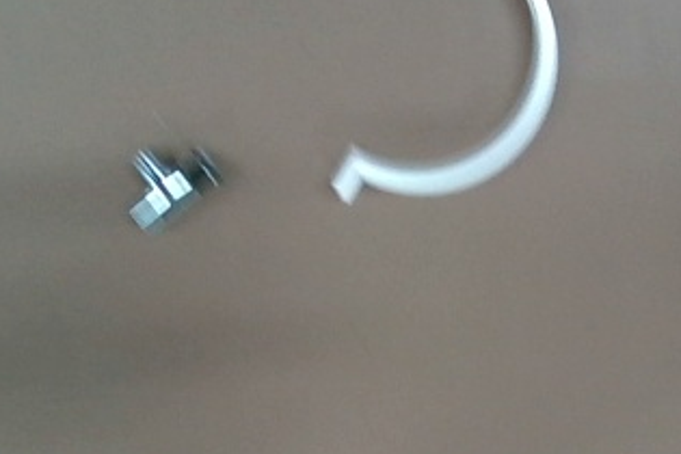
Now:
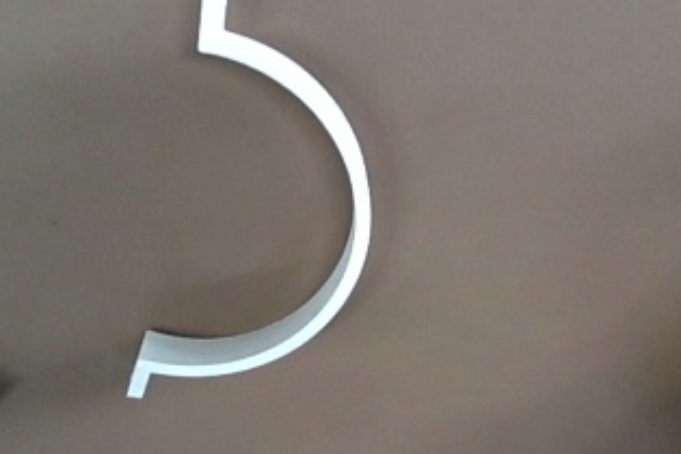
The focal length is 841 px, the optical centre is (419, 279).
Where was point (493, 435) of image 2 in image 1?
[597, 293]
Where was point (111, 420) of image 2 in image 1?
[305, 219]
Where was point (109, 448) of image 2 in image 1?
[297, 243]
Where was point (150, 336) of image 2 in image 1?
[355, 152]
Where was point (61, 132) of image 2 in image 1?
out of view
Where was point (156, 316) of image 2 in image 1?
[363, 138]
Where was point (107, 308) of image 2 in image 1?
[328, 123]
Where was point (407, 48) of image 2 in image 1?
out of view
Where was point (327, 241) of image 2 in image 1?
[506, 101]
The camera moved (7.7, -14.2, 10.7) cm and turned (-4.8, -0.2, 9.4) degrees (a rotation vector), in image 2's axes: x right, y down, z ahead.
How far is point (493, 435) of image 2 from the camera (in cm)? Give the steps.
In image 1: (597, 293)
Lens distortion: small
With the camera's turn undone = (597, 293) rotated by (4.8, 0.2, -9.4) degrees = (595, 193)
Shift in y = 193 − 435 = -242 px
Pixels from centre = 193 − 279 = -86 px
Depth = (focal length × move down − pixels from centre × move ahead) / shift = (841 × (-14.2) − (-86) × 10.7) / (-242) = (-11942.2 − (-920.2)) / (-242) = -11022 / (-242) = 45.5 cm
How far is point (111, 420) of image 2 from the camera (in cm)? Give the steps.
In image 1: (305, 219)
Lens distortion: small
With the camera's turn undone = (305, 219) rotated by (4.8, 0.2, -9.4) degrees = (293, 167)
Shift in y = 167 − 420 = -253 px
Pixels from centre = 167 − 279 = -112 px
Depth = (focal length × move down − pixels from centre × move ahead) / shift = (841 × (-14.2) − (-112) × 10.7) / (-253) = (-11942.2 − (-1198.4)) / (-253) = -10743.8 / (-253) = 42.5 cm
